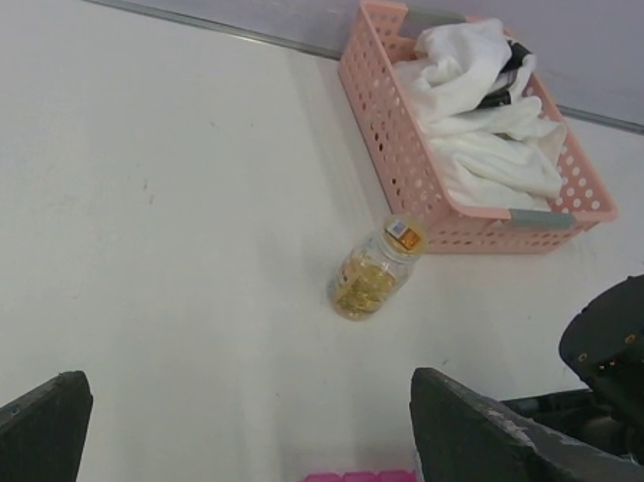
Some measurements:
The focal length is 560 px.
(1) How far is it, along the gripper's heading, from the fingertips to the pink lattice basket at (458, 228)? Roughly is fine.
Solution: 0.30 metres.
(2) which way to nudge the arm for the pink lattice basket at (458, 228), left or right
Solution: Right.
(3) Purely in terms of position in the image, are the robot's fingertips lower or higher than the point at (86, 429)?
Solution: Higher.
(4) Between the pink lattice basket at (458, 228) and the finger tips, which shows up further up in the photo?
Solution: The pink lattice basket at (458, 228).
